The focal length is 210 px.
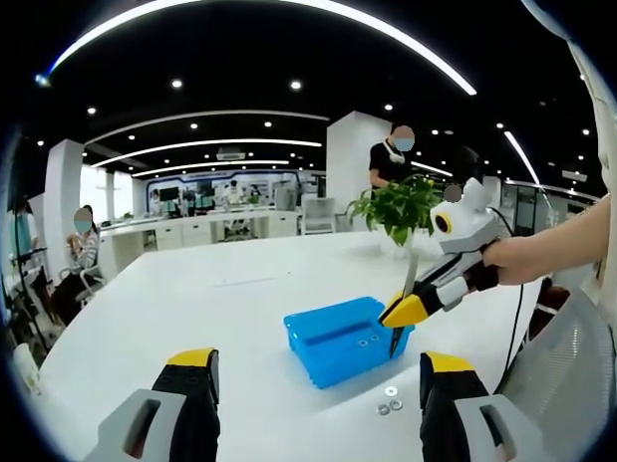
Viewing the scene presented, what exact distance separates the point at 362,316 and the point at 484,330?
265 millimetres

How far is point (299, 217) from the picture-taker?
3292mm

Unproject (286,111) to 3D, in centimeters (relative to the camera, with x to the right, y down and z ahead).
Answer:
(-44.7, -231.2, 355.5)

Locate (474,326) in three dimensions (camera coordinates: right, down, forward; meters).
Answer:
(0.336, 0.185, 0.294)

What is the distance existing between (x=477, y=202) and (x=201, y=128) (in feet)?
16.73

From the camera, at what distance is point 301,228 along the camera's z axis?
3.16 meters

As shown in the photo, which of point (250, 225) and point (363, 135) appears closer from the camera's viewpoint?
point (363, 135)

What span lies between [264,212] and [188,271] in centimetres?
245.5

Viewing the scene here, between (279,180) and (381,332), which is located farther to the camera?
(279,180)

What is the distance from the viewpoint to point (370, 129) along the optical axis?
129.68 inches

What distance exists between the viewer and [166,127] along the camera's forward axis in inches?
130.19

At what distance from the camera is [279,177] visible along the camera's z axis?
5.55m

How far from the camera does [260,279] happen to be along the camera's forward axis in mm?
592

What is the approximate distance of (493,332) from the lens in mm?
256

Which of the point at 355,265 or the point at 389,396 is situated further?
the point at 355,265

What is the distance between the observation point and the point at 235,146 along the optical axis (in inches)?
204.00

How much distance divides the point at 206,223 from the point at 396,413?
2771 mm
